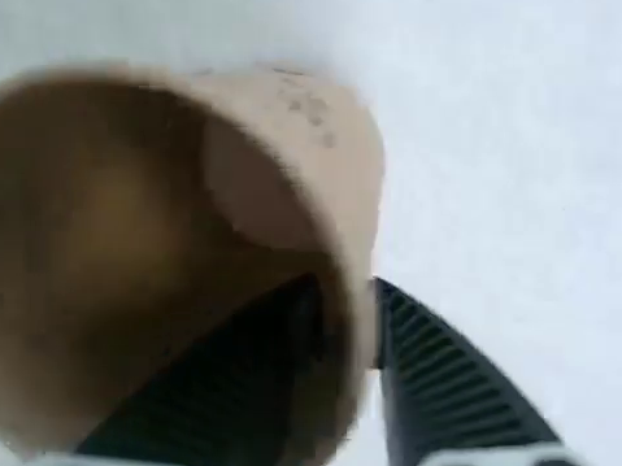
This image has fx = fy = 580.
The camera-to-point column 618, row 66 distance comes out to 15.5 centimeters.
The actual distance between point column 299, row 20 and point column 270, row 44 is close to 1.0 centimeters.
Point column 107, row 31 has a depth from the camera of 16.1 centimeters.
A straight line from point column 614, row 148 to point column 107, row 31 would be 14.7 centimeters long.
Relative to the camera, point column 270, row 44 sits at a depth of 15.9 centimeters.
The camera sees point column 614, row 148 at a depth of 16.5 centimeters.
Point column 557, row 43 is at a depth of 15.4 centimeters.
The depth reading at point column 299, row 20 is 15.6 centimeters.
